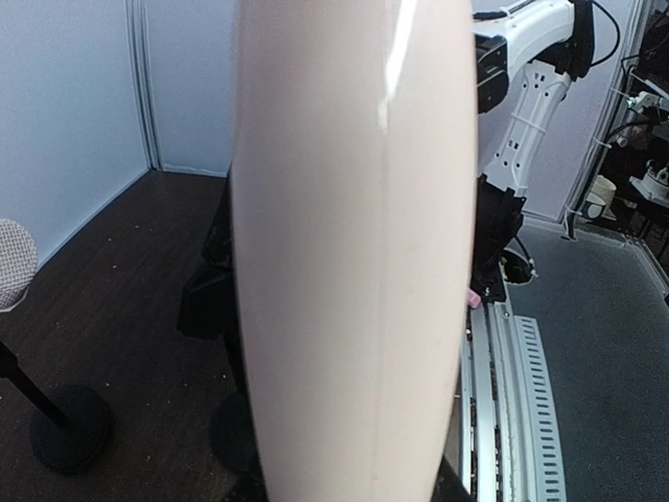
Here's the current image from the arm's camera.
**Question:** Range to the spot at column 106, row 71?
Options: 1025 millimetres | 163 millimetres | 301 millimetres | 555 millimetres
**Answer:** 555 millimetres

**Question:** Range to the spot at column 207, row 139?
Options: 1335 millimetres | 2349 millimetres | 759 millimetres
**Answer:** 759 millimetres

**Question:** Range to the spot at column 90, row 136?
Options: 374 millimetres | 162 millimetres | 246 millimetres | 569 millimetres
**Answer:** 569 millimetres

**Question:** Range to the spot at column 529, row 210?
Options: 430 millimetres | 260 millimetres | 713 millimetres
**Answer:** 713 millimetres

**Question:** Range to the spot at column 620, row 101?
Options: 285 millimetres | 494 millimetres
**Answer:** 494 millimetres

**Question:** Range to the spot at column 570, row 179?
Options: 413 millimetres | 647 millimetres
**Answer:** 647 millimetres

